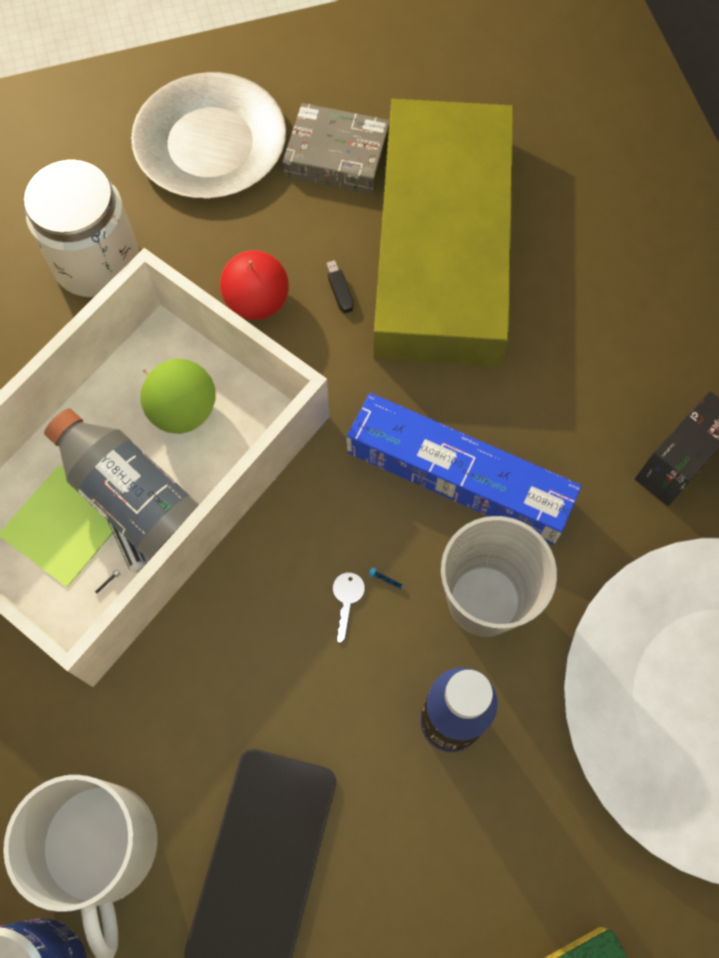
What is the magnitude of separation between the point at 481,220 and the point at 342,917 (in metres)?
0.587

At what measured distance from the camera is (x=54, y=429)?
0.804 meters

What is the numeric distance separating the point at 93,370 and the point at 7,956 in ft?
1.557

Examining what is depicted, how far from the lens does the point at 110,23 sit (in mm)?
2132

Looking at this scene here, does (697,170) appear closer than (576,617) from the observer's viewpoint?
No

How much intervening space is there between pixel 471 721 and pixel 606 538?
244 mm

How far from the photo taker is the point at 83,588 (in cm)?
82.8

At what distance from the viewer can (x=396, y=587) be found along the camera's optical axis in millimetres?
827

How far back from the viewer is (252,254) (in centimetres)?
88.3

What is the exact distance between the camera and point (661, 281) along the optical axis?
93.3cm

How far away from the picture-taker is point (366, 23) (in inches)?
41.00

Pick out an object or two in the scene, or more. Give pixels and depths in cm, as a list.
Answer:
- bolt [385, 578]: 82.8 cm
- mug [80, 850]: 75.6 cm

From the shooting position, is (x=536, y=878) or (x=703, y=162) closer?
(x=536, y=878)

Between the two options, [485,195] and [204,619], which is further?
[485,195]

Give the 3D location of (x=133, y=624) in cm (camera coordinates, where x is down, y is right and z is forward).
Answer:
(11.4, -17.7, 79.1)

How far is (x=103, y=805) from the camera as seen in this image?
0.768 m

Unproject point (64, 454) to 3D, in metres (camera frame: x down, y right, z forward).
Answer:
(-0.020, -0.235, 0.802)
